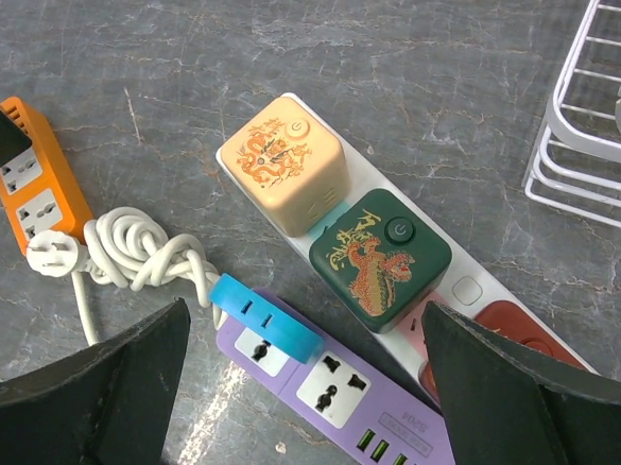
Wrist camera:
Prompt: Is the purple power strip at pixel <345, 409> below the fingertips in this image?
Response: Yes.

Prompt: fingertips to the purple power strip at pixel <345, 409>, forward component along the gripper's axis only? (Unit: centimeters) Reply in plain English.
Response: In the pointing direction, the distance still to close between the jaws and the purple power strip at pixel <345, 409> is 0.8 centimeters.

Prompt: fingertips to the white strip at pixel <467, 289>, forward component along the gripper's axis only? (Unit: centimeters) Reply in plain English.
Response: In the pointing direction, the distance still to close between the jaws and the white strip at pixel <467, 289> is 6.6 centimeters.

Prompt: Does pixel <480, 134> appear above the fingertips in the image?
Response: Yes.

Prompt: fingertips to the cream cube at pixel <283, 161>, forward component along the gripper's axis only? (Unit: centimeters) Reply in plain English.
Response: In the pointing direction, the distance still to close between the jaws and the cream cube at pixel <283, 161> is 10.9 centimeters.

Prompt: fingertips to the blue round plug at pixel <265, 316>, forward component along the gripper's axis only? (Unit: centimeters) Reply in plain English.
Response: In the pointing direction, the distance still to close between the jaws and the blue round plug at pixel <265, 316> is 2.9 centimeters.

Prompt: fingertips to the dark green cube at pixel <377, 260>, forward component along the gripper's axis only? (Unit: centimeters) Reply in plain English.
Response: In the pointing direction, the distance still to close between the jaws and the dark green cube at pixel <377, 260> is 5.1 centimeters.

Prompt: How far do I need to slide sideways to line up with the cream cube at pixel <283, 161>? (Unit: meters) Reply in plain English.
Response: Seen from the wrist camera, the cream cube at pixel <283, 161> is offset from the fingertips by 0.013 meters to the left.

